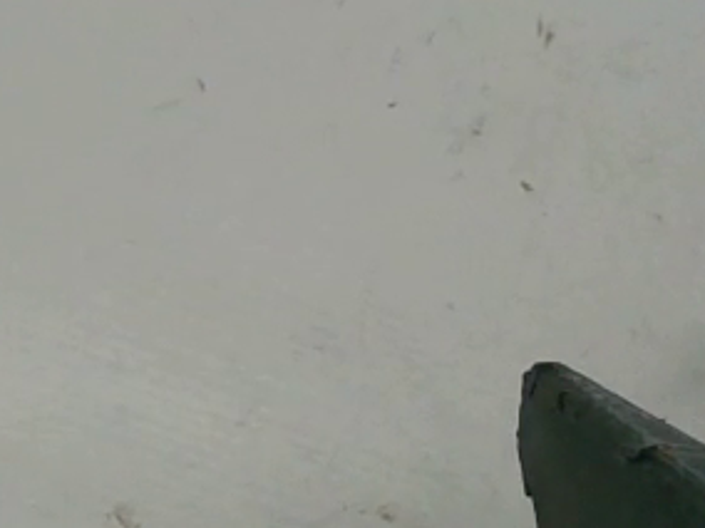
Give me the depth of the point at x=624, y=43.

Roughly 42.1 cm

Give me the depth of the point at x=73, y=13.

Roughly 37.0 cm

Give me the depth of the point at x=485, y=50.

Roughly 40.3 cm

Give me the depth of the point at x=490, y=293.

Roughly 34.3 cm

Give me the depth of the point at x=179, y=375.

Roughly 30.4 cm

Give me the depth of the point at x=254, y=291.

Roughly 32.5 cm

